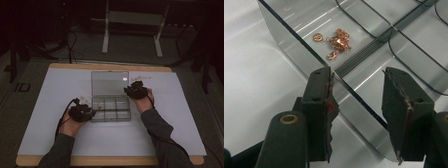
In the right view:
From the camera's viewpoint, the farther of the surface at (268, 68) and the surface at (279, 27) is the surface at (268, 68).
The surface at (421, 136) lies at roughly 7.5 cm from the camera.
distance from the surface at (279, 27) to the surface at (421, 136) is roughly 9.6 cm
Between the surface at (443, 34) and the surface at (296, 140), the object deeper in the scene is the surface at (443, 34).
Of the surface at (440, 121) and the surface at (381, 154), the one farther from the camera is the surface at (381, 154).
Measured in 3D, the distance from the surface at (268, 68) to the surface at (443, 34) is 14.1 cm.
